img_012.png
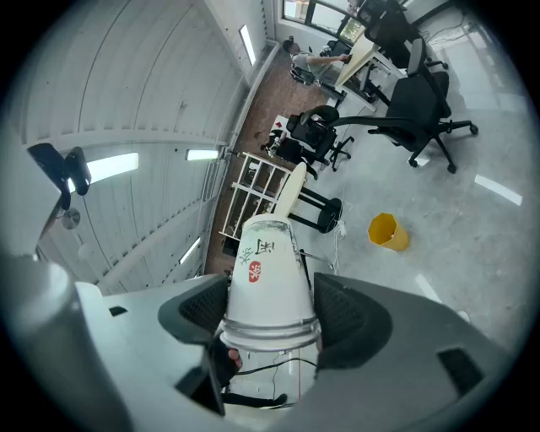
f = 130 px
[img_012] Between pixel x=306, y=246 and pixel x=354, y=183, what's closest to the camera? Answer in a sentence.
Pixel x=354, y=183 is closer to the camera.

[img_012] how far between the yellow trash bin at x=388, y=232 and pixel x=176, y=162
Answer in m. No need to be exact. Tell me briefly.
Just about 3.4 m.

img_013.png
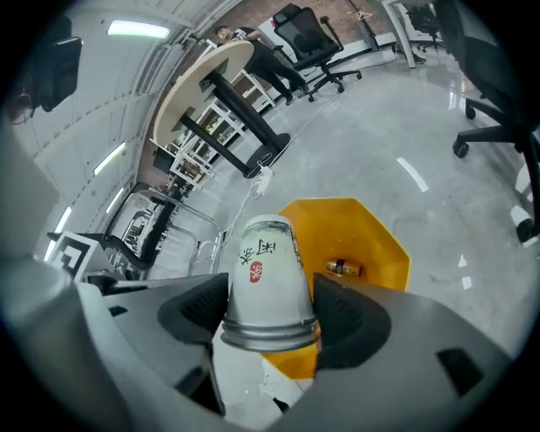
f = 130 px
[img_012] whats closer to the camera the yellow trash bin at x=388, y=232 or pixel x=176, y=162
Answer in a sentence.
It's the yellow trash bin at x=388, y=232.

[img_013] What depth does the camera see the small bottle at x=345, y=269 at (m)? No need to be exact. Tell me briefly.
0.3 m, roughly.

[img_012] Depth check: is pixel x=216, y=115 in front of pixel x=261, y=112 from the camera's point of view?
yes

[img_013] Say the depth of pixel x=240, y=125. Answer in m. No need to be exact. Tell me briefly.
Around 2.7 m.

